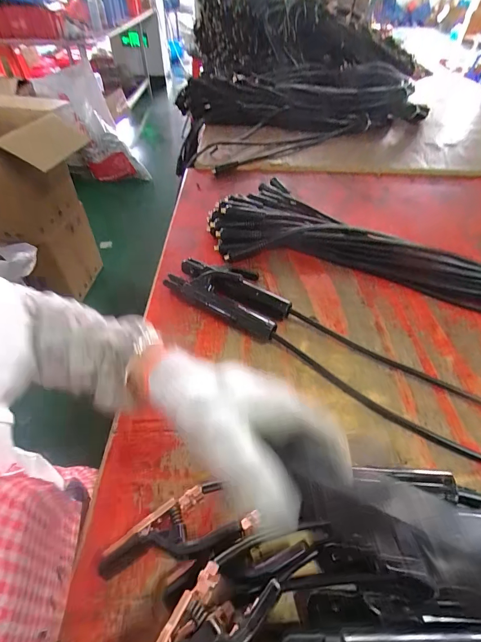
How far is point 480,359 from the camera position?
45.9 cm

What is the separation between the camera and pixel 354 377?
432mm

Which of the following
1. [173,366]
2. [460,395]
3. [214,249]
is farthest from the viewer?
[214,249]

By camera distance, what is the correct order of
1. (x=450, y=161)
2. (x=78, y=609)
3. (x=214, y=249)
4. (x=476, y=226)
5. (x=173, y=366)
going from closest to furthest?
(x=173, y=366) → (x=78, y=609) → (x=214, y=249) → (x=476, y=226) → (x=450, y=161)

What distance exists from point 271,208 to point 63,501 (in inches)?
22.20

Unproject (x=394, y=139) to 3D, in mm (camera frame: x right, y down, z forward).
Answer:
(509, -598, 1089)

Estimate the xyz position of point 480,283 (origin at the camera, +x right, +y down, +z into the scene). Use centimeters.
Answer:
(37.3, -5.8, 51.3)

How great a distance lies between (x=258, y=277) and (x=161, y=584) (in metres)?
0.421

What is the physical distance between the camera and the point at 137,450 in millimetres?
357

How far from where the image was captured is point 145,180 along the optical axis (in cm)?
259.4

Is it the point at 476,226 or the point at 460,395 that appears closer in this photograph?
the point at 460,395

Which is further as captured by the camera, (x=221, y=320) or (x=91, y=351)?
(x=221, y=320)

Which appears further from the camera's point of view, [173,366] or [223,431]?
[173,366]

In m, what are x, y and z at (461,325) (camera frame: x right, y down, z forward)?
(0.334, 0.006, 0.499)

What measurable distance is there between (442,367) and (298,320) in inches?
7.87

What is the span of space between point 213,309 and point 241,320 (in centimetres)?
4.6

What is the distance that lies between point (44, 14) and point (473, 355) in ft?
9.436

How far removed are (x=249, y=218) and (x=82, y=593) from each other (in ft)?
1.808

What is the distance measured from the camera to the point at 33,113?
3.724ft

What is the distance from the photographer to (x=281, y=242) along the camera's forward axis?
1.919 feet

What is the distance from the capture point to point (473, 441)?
0.378 m

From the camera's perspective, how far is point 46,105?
111.6 cm

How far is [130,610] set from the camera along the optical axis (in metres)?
0.269
